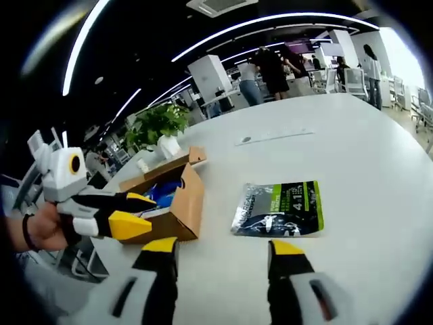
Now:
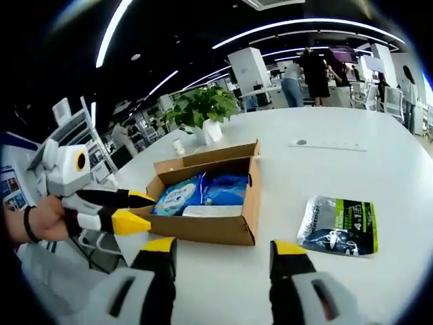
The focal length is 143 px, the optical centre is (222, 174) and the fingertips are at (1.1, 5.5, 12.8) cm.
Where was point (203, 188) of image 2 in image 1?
[153, 197]
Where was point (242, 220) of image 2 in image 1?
[172, 215]
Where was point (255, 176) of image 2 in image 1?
[190, 179]
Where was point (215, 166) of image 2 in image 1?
[163, 177]
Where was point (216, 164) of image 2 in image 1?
[162, 175]
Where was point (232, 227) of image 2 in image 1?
[166, 222]
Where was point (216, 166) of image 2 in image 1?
[163, 177]
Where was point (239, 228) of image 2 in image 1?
[172, 223]
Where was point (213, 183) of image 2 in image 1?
[162, 191]
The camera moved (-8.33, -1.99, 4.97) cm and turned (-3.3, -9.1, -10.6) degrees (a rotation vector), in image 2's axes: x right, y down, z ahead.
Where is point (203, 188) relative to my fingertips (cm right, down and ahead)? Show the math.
Match in image 1: (153, 197)
Lens distortion: too large to triangulate
Estimated depth ≈ 31.2 cm
Right of the camera ≈ -4.3 cm
Down from the camera ≈ 3.2 cm
Offset = (right, down, depth) − fingertips = (-4.3, 3.2, 31.2) − (1.1, 5.5, 12.8) = (-5.4, -2.3, 18.4) cm
Between the fingers? no
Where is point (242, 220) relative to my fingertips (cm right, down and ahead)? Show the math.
Match in image 1: (172, 215)
Lens distortion: too large to triangulate
Estimated depth ≈ 18.2 cm
Right of the camera ≈ 2.7 cm
Down from the camera ≈ 6.1 cm
Offset = (right, down, depth) − fingertips = (2.7, 6.1, 18.2) − (1.1, 5.5, 12.8) = (1.6, 0.6, 5.4) cm
Between the fingers? no
